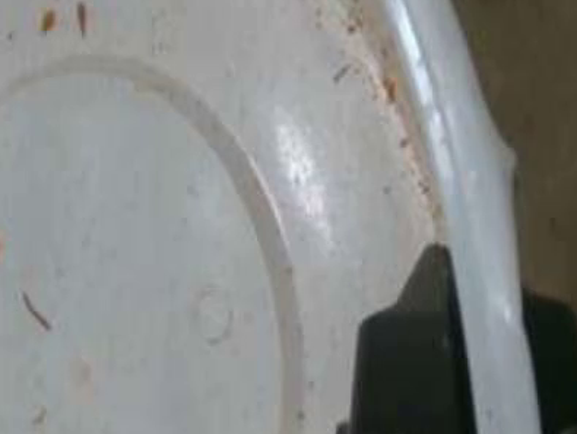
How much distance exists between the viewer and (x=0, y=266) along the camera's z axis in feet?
0.637

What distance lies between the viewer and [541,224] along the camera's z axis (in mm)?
689

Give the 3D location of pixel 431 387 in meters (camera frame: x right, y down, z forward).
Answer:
(0.021, 0.019, 0.103)

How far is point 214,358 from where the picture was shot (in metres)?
0.175

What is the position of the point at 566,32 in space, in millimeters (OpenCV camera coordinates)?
(272, -135, 663)

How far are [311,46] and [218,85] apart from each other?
2.5cm

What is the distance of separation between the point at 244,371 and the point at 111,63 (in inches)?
2.60

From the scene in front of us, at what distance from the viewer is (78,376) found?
18.7 centimetres

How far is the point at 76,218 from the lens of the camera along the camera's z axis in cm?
18.6

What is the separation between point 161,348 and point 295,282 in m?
0.036

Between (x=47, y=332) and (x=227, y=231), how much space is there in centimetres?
5.2

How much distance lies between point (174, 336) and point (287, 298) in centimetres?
3.0

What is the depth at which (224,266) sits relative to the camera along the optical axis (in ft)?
0.570

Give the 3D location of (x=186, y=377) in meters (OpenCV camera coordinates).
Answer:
(-0.023, 0.029, 0.177)

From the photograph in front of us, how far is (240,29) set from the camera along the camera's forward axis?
0.172m

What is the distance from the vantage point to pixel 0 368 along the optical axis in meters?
0.194

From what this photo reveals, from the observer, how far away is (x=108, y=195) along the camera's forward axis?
0.603 ft

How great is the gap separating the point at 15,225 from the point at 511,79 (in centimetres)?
58.8
